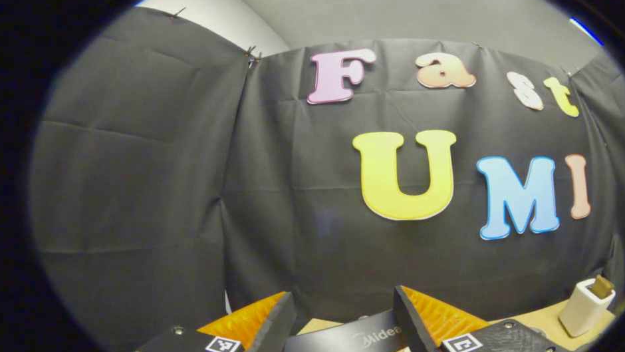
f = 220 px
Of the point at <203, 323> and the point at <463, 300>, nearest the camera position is the point at <463, 300>.
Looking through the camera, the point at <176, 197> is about 648 millimeters away.
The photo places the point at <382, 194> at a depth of 637 millimeters.
